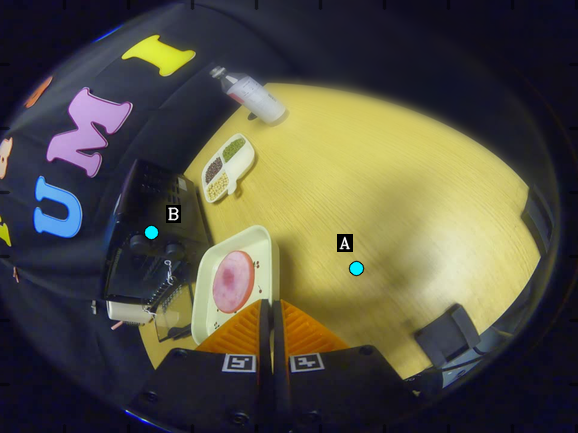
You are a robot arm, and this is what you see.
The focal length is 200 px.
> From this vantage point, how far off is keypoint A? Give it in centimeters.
approximately 20.0 cm
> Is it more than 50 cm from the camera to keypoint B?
no
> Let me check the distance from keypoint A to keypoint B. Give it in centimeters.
approximately 28.6 cm
